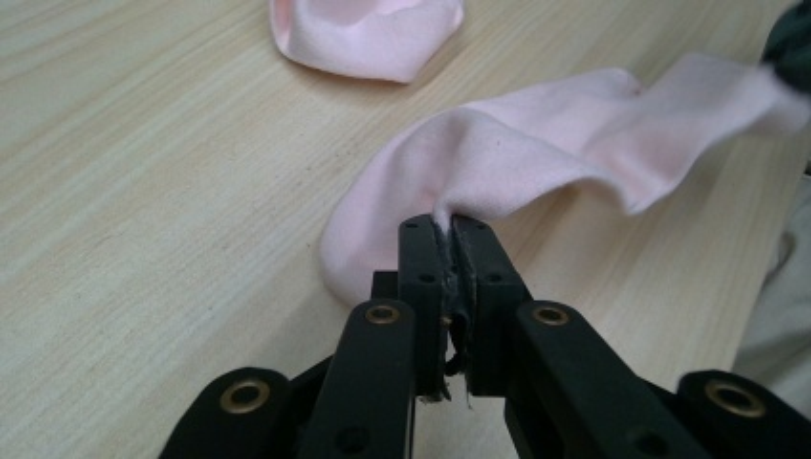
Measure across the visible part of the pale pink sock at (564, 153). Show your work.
Physical size ≈ 13.4 cm
Edges: (323, 232), (780, 84)
Size in pixels = √((780 − 323)² + (232 − 84)²) = 480 px
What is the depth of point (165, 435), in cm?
10.5
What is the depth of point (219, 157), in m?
0.141
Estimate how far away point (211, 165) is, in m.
0.140
